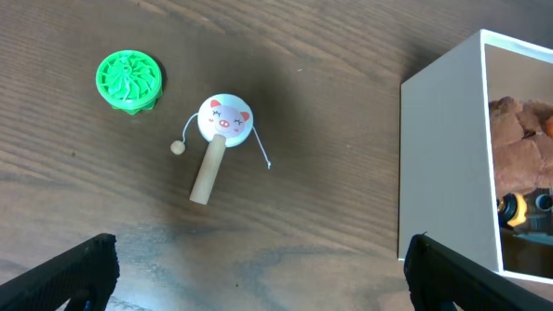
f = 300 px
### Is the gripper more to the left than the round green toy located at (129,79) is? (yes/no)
No.

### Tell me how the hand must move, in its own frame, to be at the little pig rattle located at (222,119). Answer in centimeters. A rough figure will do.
It's 3 centimeters left, 3 centimeters down and 18 centimeters forward in the gripper's frame.

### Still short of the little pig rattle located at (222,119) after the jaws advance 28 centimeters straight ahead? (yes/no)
No.

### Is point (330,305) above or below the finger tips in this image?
Point (330,305) appears below the finger tips in the image.

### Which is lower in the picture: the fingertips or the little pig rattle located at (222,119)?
The fingertips are lower in the picture.

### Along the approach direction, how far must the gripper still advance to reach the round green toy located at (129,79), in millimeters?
173 millimeters more.

